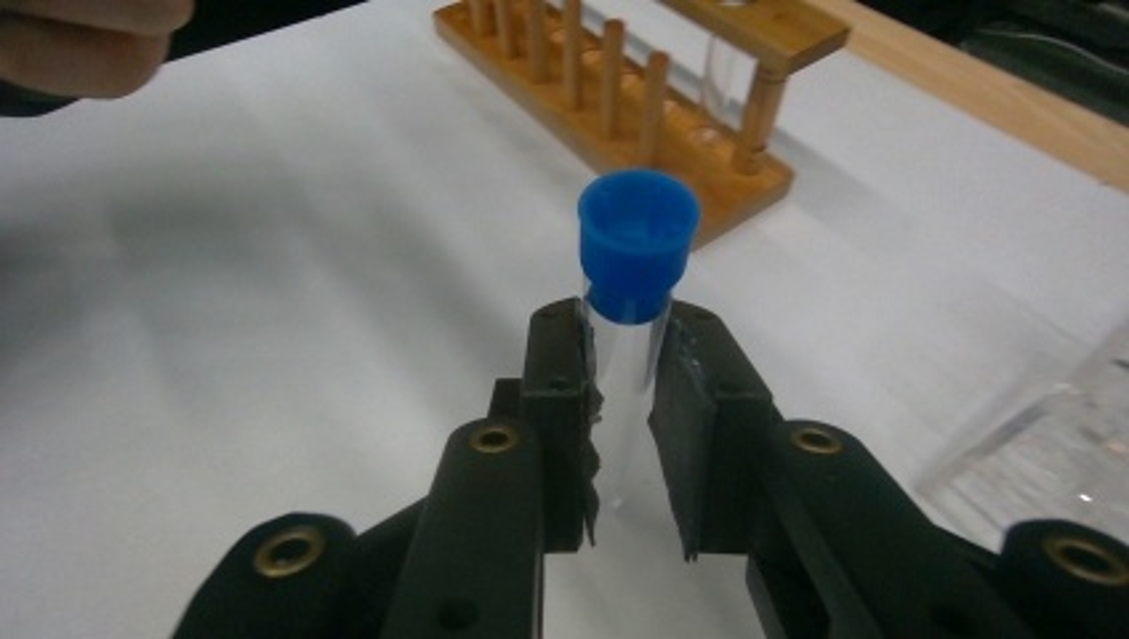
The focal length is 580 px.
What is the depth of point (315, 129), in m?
0.319
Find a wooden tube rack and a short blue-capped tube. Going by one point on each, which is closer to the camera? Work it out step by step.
Wooden tube rack: pixel (621, 115), depth ≈ 30.1 cm
Short blue-capped tube: pixel (640, 211), depth ≈ 6.5 cm
Depths: 6.5 < 30.1
Closer: short blue-capped tube
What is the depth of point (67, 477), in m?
0.203
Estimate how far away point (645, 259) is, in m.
0.062
